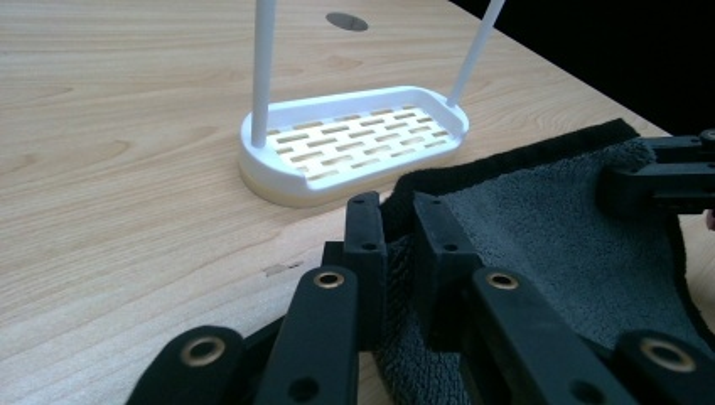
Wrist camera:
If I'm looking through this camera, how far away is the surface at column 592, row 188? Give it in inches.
Somewhere near 6.6 inches.
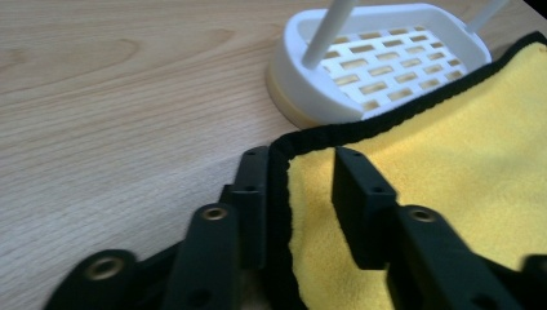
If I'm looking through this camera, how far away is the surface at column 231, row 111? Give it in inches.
Somewhere near 5.0 inches.
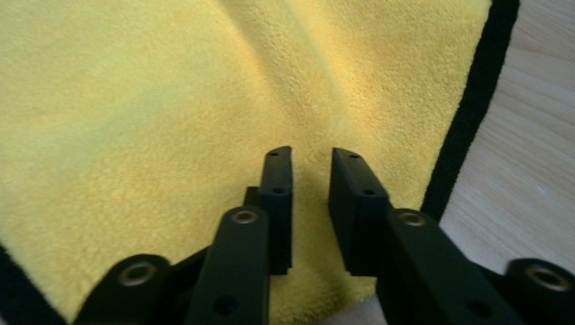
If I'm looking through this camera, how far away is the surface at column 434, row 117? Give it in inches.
Somewhere near 5.4 inches.
